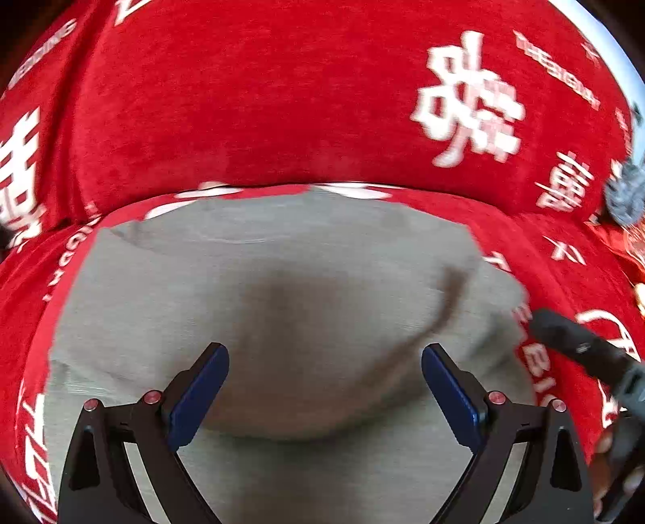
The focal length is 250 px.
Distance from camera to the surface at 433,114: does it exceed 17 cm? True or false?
True
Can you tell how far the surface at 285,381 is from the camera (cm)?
14 cm
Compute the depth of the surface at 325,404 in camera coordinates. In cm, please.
14 cm
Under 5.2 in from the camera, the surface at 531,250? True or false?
False
